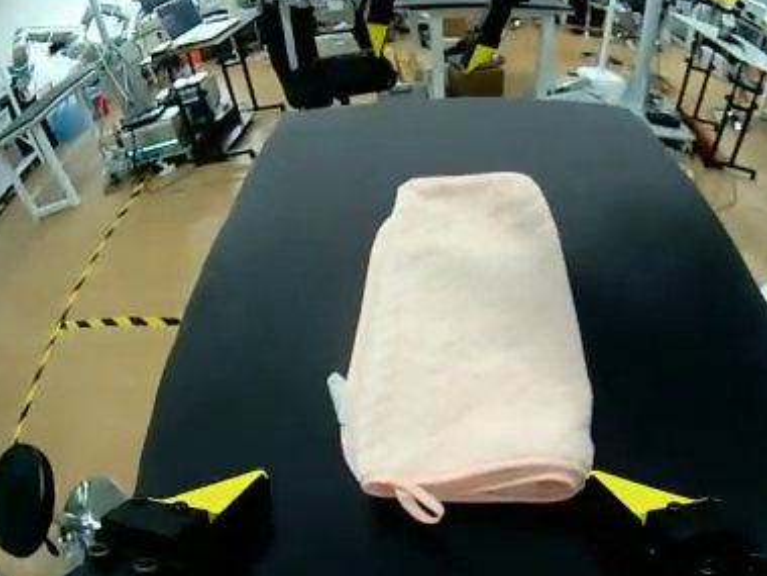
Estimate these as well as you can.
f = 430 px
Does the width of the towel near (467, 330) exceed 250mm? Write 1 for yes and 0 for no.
0

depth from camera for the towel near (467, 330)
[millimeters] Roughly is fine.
342mm

